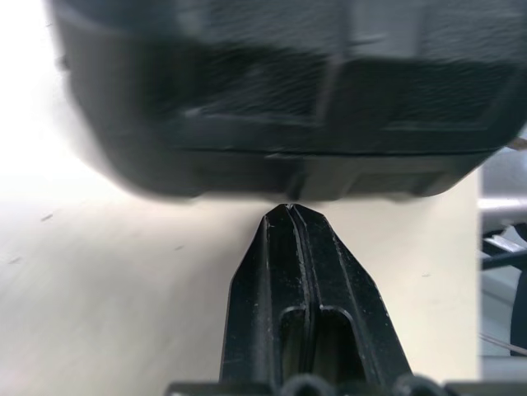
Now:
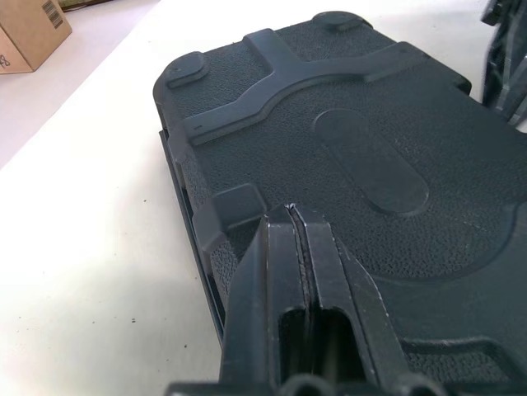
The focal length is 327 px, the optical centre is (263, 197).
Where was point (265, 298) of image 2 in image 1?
on the gripper
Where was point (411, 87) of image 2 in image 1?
out of view
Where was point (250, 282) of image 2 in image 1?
on the gripper
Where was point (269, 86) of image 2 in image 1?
out of view
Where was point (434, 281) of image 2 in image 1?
out of view
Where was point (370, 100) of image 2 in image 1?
out of view
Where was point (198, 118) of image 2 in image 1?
out of view
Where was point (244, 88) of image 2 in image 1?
out of view
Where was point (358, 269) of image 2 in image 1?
on the gripper
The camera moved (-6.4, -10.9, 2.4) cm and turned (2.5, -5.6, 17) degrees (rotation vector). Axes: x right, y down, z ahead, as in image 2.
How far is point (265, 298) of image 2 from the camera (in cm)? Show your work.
In image 1: it moves with the camera, so can't triangulate
Depth by eye ≈ 6.0 cm
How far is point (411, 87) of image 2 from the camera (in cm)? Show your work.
In image 1: out of view, so can't triangulate
Depth by eye ≈ 14.6 cm
